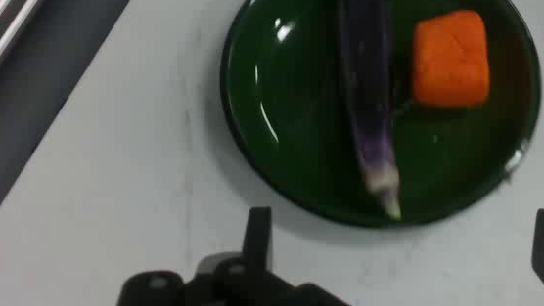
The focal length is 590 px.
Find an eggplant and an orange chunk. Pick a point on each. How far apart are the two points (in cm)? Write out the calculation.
Eggplant: pixel (368, 80), depth ≈ 39.6 cm
Orange chunk: pixel (451, 58), depth ≈ 39.2 cm
Offset across the image ≈ 5.6 cm
Depth offset = 39.6 − 39.2 = 0.4 cm
Total distance = √(offset across the image² + depth offset²) = √(5.6² + 0.4²) = 5.6 cm
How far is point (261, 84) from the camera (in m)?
0.44
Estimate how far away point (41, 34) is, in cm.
46.6
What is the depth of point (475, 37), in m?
0.39
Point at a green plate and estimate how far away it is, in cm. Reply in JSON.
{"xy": [274, 120], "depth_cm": 42.7}
